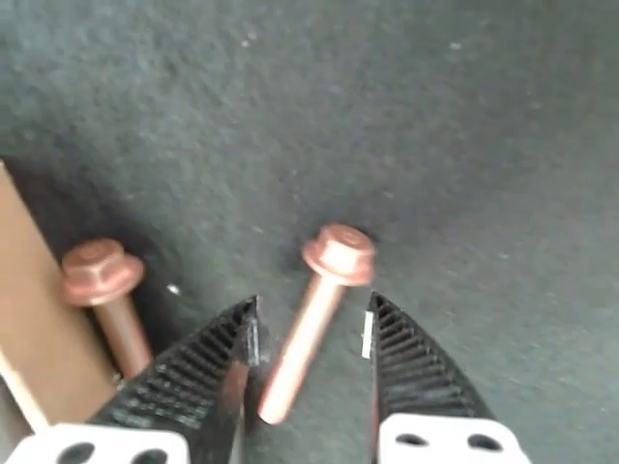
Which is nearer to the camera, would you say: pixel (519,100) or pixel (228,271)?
pixel (519,100)
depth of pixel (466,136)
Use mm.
134 millimeters
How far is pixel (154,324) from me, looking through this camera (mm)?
161 millimeters
